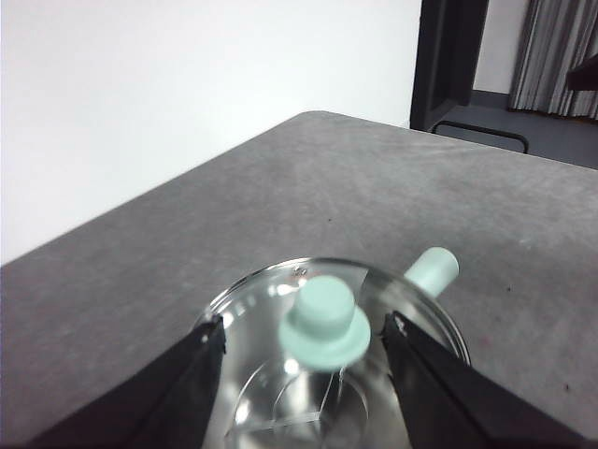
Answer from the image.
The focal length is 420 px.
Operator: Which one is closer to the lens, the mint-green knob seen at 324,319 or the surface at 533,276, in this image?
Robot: The mint-green knob seen at 324,319
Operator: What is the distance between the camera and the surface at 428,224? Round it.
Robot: ~60 cm
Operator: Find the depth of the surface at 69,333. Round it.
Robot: ~44 cm
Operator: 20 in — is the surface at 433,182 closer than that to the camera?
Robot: No
